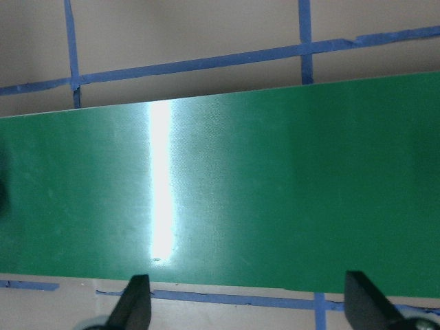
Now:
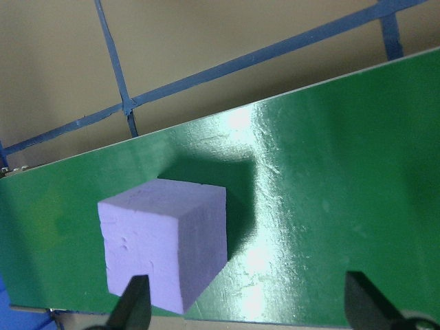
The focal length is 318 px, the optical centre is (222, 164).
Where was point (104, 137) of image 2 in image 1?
[45, 107]
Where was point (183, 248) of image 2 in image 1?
moved
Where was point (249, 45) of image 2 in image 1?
[199, 52]
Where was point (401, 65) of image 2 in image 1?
[305, 90]
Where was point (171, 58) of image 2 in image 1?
[127, 47]
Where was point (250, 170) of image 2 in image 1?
moved
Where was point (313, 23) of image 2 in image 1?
[252, 47]
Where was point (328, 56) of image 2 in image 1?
[260, 76]
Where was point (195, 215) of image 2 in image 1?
moved
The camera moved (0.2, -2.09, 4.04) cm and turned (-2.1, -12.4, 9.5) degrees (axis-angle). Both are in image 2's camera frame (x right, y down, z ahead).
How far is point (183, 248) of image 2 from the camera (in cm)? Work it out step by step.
Same point in image 1: it moved, so can't triangulate
Depth: about 17.8 cm
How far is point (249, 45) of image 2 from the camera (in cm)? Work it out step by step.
Same point in image 1: (199, 52)
Lens distortion: small
Corrected for the turn = (199, 52) rotated by (2.1, 12.4, -9.5) degrees = (248, 38)
Parallax in y = 38 - 45 = -7 px, too small to triangulate
Depth: about 25.9 cm
